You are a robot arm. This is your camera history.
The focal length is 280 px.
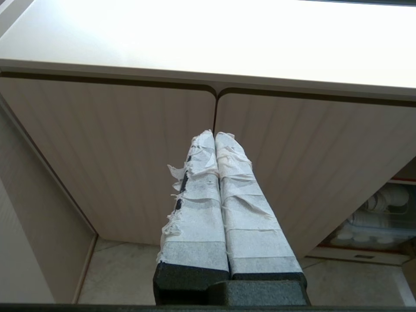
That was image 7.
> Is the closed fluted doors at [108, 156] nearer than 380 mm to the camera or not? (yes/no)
no
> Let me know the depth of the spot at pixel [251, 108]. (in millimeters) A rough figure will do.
515
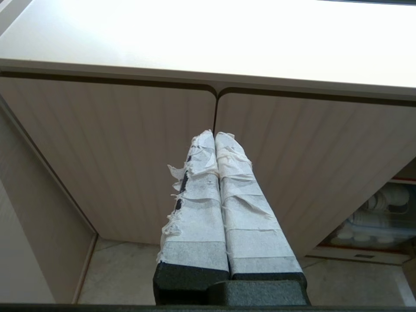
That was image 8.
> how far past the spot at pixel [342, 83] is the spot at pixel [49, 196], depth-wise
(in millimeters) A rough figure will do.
351
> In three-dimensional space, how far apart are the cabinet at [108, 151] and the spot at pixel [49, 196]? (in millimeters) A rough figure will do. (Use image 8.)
313
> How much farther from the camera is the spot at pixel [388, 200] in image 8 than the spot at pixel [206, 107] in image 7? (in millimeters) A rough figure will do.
575
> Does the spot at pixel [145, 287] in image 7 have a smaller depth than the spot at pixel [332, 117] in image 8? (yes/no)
no
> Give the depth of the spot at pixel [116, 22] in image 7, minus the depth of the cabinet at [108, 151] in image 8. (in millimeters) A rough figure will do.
-116
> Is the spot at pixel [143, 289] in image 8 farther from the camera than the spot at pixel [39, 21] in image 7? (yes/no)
yes
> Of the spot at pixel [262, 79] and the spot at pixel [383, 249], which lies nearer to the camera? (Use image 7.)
spot at pixel [262, 79]
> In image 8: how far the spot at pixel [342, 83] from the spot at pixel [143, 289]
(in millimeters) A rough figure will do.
1017
